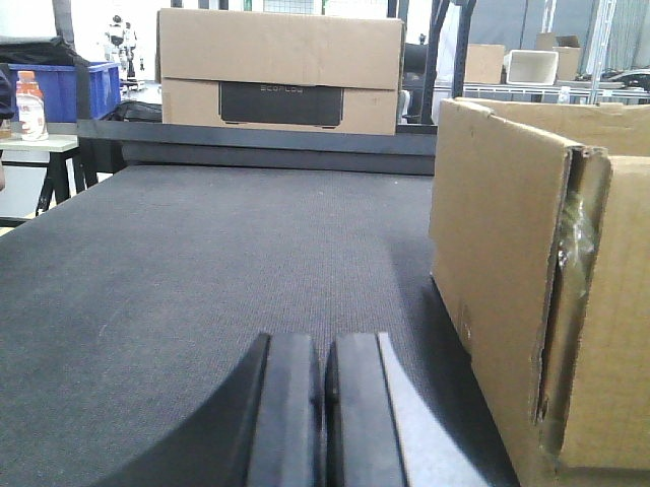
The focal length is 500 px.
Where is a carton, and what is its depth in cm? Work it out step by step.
Pixel: (249, 70)
Opposite edges: (160, 65), (401, 77)
Span in the image = √((401 - 160)² + (77 - 65)²) = 241 px
Actual span ≈ 47.4 cm
Depth = focal length · actual span / span in the image = 500 · 47.4 / 241 = 98.3 cm
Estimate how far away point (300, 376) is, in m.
0.09
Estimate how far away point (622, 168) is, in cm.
20.0
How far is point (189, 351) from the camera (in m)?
0.39
